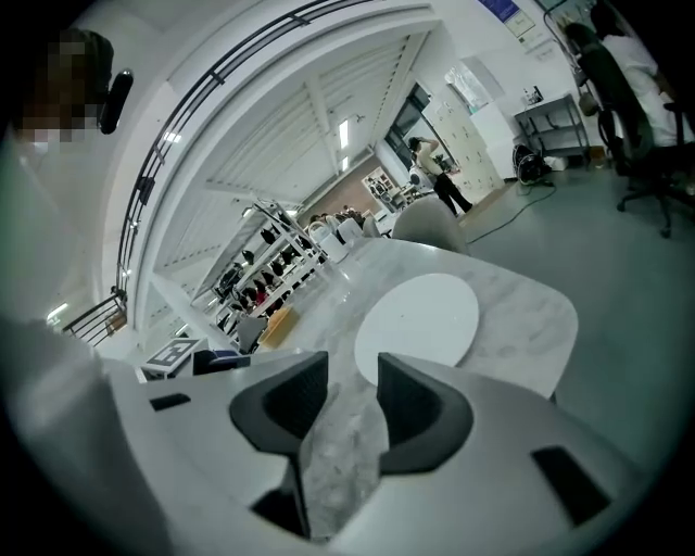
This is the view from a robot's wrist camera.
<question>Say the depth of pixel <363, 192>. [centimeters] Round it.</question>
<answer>Somewhere near 462 centimeters.</answer>
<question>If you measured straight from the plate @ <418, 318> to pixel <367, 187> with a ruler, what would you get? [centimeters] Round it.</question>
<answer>I'd say 511 centimeters.</answer>
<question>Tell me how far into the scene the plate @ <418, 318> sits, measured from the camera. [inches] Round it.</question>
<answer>The camera is 7 inches from the plate @ <418, 318>.</answer>
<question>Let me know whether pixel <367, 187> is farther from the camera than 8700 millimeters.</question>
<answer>No</answer>
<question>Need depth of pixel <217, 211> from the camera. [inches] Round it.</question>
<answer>Roughly 96 inches from the viewpoint.</answer>
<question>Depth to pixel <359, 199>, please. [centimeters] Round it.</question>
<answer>468 centimeters from the camera.</answer>
